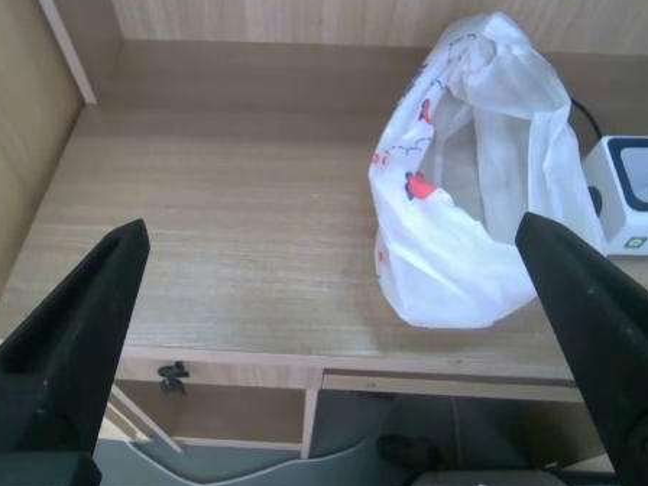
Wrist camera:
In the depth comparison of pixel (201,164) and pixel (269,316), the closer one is pixel (269,316).
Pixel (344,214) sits 528 mm from the camera.
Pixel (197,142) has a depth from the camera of 576 mm.
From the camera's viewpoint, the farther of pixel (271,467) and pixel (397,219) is pixel (271,467).
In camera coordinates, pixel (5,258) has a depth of 479 mm.
